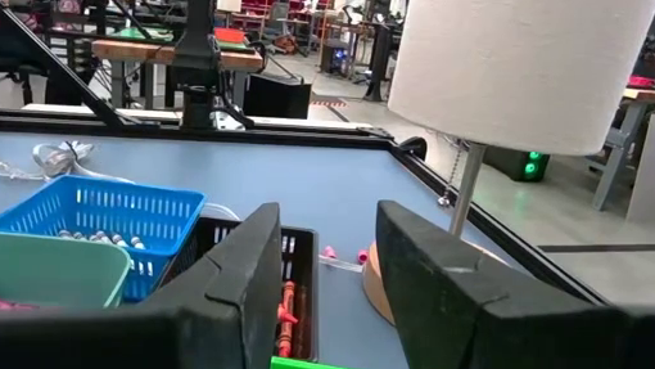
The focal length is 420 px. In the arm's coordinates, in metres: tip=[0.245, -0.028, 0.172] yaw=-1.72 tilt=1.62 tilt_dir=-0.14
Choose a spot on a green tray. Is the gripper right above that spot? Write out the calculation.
Green tray: at (48, 271)
Where the gripper would land: below the picture
Offset right in the picture ≈ -0.175 m
Offset up in the picture ≈ 0.178 m
Picture right, in the arm's axes = (cos(yaw), sin(yaw)) = (cos(-1.72), sin(-1.72)) = (-0.149, -0.989)
Picture up, in the arm's axes = (-sin(yaw), cos(yaw)) = (0.989, -0.149)
Move = offset right × picture right + offset up × picture up = -0.175 × (-0.149, -0.989) + 0.178 × (0.989, -0.149) = (0.202, 0.147) m
Goal = tip + move = (0.245, -0.028) + (0.202, 0.147) = (0.447, 0.119) m
Distance to move = √(0.202² + 0.147²) = 0.250 m
Lined up (within 0.02 m)? 0.250 ≥ 0.02, so no
